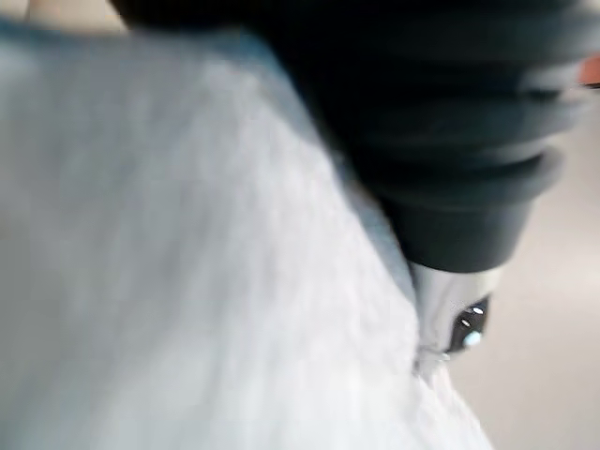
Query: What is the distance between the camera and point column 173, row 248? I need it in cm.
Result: Estimated at 4.2 cm.
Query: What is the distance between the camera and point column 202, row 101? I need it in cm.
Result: Estimated at 4.8 cm.
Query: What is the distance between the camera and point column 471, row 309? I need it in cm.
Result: Estimated at 8.2 cm.
